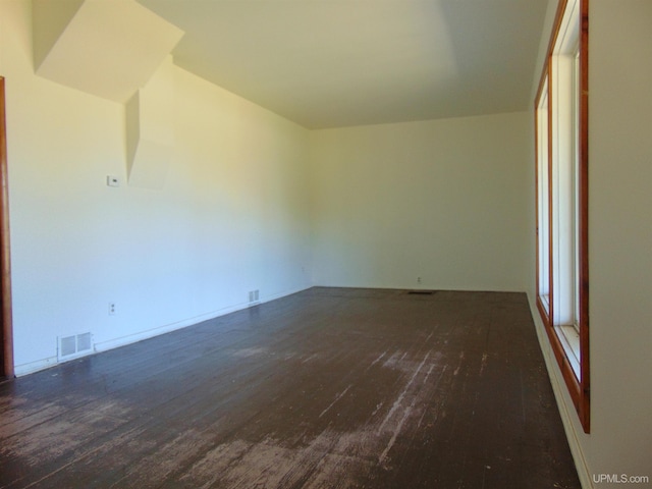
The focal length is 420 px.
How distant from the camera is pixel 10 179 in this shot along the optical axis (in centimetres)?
309

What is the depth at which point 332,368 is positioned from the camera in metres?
3.15

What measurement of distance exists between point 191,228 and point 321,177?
11.5ft

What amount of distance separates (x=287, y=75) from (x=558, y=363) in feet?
13.1

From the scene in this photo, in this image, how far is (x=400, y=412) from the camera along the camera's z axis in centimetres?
234

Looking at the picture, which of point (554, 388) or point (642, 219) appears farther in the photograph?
point (554, 388)

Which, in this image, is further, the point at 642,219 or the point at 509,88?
the point at 509,88

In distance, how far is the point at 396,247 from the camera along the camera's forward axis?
7.36m

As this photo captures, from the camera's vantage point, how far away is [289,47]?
407cm

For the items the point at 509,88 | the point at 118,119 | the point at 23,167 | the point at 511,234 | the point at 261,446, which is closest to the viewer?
the point at 261,446

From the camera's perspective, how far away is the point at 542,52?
3711mm

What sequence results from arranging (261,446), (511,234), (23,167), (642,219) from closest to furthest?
(642,219) < (261,446) < (23,167) < (511,234)

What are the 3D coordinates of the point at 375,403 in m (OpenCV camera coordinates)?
(0.29, 0.92, 2.46)

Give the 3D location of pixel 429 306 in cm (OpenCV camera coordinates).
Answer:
(138, 82, 567)

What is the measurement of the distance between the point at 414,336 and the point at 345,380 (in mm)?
1350

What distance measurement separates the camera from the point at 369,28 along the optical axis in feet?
12.1

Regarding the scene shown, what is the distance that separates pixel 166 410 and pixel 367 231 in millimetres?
5496

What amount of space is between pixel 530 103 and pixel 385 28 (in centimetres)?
328

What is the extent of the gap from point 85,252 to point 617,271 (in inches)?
148

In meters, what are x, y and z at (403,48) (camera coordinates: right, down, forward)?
(0.75, -1.90, 4.11)

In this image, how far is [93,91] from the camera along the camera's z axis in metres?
3.66

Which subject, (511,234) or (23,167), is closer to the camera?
(23,167)

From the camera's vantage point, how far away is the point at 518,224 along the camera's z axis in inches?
263
